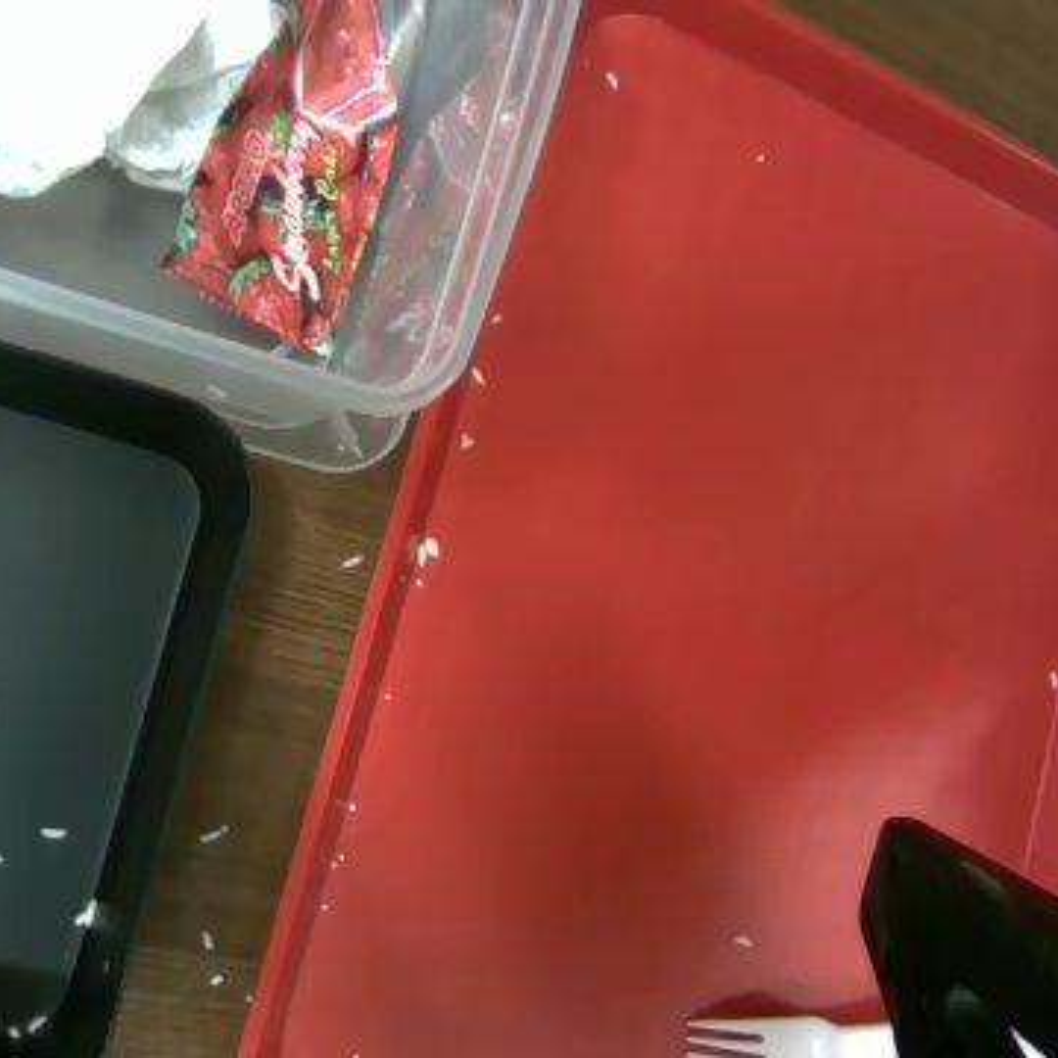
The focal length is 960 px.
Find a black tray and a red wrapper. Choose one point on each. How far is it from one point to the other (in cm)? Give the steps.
Black tray: at (92, 498), depth ~ 26.8 cm
Red wrapper: at (295, 163), depth ~ 27.3 cm
Offset in the image plane ~ 11.1 cm
Depth offset = 27.3 - 26.8 = 0.5 cm
Straight-line distance = sqrt(offset in the image plane**2 + depth offset**2) = sqrt(11.1**2 + 0.5**2) = 11.1 cm
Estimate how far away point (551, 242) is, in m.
0.31
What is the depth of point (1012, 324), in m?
0.37
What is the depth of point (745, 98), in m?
0.34
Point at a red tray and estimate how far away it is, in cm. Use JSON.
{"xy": [783, 483], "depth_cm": 33.7}
